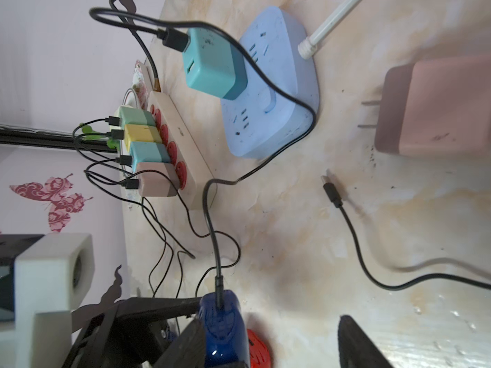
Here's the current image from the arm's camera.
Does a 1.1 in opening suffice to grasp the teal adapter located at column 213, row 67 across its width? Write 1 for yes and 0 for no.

0

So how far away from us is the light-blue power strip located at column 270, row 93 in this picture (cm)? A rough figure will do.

Approximately 18 cm.

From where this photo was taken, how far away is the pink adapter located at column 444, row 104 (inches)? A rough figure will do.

Around 4 in.

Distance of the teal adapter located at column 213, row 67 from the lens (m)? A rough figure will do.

That's 0.18 m.

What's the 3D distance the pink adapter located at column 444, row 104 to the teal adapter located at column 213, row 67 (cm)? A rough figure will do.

About 16 cm apart.

